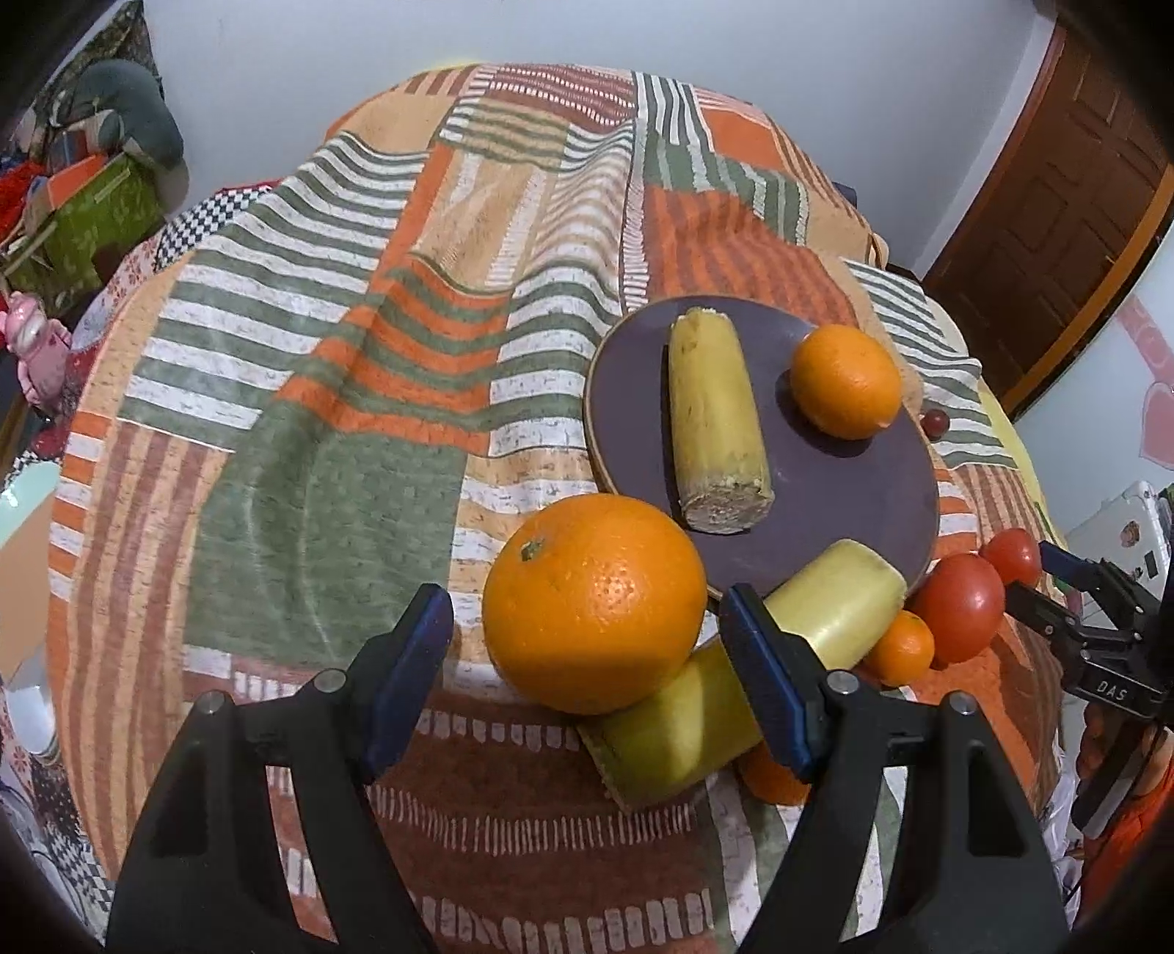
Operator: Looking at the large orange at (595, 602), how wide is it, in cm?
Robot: 6.0 cm
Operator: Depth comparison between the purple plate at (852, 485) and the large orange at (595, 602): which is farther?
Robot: The purple plate
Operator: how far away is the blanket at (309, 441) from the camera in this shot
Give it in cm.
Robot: 15.9 cm
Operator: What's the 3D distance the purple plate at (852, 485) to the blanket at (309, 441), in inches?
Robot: 10.1 in
